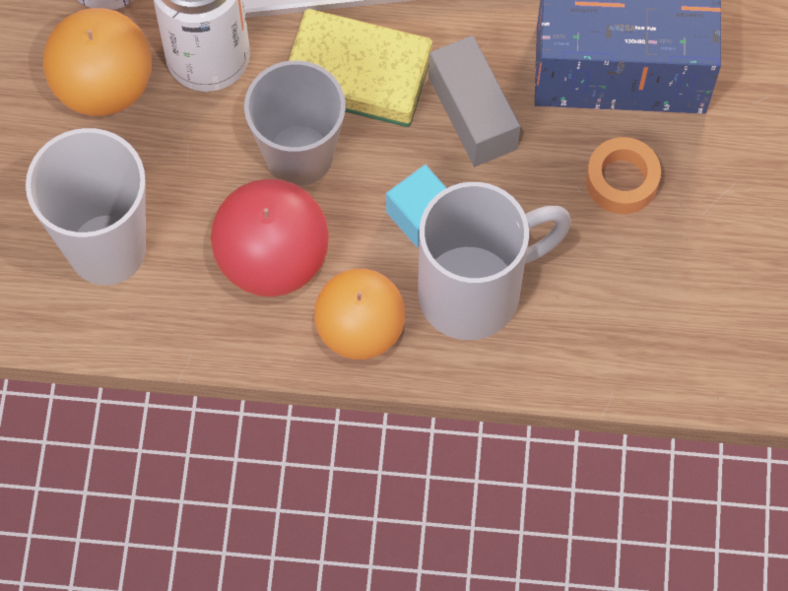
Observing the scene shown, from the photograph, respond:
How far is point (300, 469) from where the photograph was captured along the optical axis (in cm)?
229.8

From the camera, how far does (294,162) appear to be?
1.448 meters

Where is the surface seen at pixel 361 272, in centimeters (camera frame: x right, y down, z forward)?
(-2.1, -1.5, 142.7)

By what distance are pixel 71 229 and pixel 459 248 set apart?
10.51 inches

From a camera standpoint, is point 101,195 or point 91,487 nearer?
point 101,195

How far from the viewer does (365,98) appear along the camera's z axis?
1498mm

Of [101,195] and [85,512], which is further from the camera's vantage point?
[85,512]

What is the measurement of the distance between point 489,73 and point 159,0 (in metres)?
0.234

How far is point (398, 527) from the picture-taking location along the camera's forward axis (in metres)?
2.275

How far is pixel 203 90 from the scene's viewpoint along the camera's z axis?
4.988ft

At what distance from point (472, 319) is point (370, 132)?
17.5 cm

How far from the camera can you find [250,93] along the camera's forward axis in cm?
144.1

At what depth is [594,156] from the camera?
4.888 ft

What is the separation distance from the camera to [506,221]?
4.642ft

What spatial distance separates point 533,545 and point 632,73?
0.900 m

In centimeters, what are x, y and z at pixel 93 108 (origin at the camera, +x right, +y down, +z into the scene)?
(-20.8, -12.9, 148.3)

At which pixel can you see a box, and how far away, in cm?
[627, 54], 145.6 cm
